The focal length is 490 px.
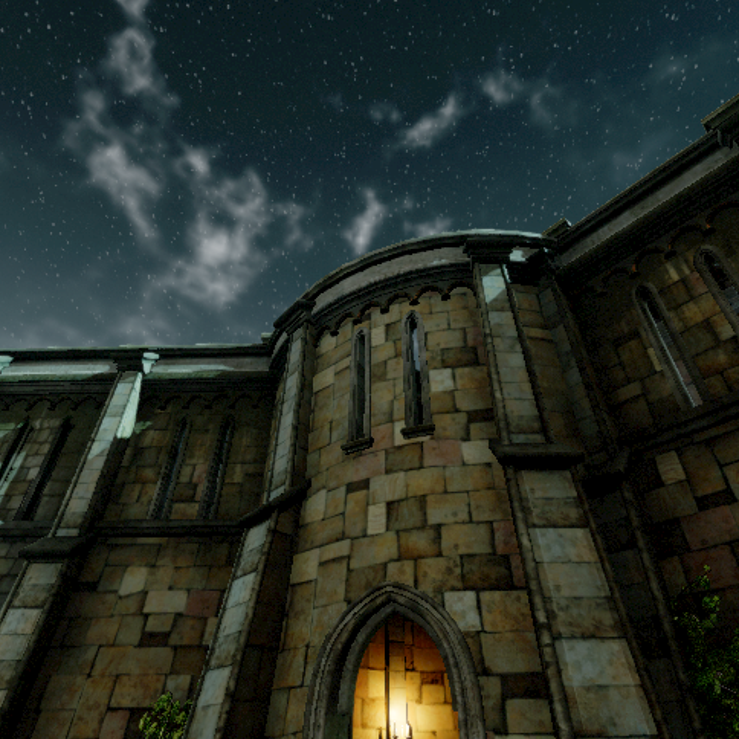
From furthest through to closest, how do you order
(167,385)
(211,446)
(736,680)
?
(167,385), (211,446), (736,680)

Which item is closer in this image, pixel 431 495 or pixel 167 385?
pixel 431 495

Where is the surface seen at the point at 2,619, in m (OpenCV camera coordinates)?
(-5.86, 4.00, 7.71)

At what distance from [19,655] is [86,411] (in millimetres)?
5230

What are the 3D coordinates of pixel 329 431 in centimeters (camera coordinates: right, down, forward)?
(-69, 107, 830)

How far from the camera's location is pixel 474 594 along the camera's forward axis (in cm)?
558

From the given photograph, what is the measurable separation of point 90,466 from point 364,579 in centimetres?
666

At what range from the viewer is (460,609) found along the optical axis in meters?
5.49

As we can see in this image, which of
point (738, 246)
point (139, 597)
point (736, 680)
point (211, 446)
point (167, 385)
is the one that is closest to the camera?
point (736, 680)

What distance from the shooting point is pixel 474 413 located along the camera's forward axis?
7.33m

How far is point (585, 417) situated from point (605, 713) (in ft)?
13.0

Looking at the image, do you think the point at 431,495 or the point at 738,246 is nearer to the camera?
the point at 431,495

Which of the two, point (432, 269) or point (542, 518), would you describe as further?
point (432, 269)

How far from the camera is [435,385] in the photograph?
25.5ft

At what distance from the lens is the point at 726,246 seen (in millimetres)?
7207

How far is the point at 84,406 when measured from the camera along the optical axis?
11.3 metres

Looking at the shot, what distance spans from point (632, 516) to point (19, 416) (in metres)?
12.4

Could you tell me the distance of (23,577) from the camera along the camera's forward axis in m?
8.18

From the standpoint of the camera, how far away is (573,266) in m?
8.84

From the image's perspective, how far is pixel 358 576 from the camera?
623 cm

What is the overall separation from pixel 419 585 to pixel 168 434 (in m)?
7.13

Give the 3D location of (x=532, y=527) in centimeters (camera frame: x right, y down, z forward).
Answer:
(185, 181, 546)

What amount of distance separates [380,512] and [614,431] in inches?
142
